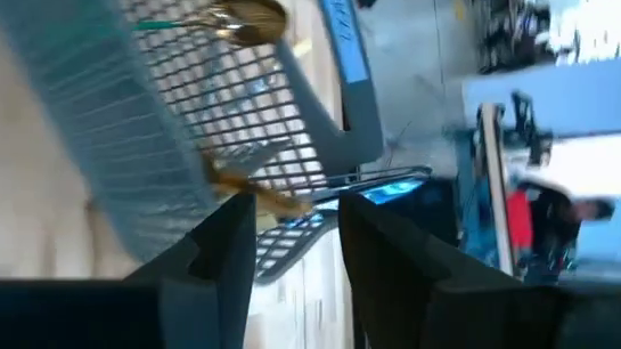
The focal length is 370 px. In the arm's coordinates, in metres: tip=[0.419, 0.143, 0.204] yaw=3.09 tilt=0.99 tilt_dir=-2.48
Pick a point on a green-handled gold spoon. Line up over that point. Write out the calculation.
Green-handled gold spoon: pixel (243, 17)
Going straight down, the gripper lands at: (34, 215)
Gap right in the image ≈ 0.062 m
Gap up in the image ≈ 0.123 m
Image right, in the arm's axes = (cos(yaw), sin(yaw)) = (cos(3.09), sin(3.09)) = (-0.999, 0.052)
Image up, in the arm's axes = (-sin(yaw), cos(yaw)) = (-0.052, -0.999)
Move = gap right · image right + gap up · image up = 0.062 · (-0.999, 0.052) + 0.123 · (-0.052, -0.999) = (-0.068, -0.120) m
Target = tip + move = (0.419, 0.143) + (-0.068, -0.120) = (0.351, 0.023) m
Length of the move = √((-0.068)² + (-0.120)²) = 0.138 m
Lined up before the move (within 0.02 m)? 0.138 ≥ 0.02, so no
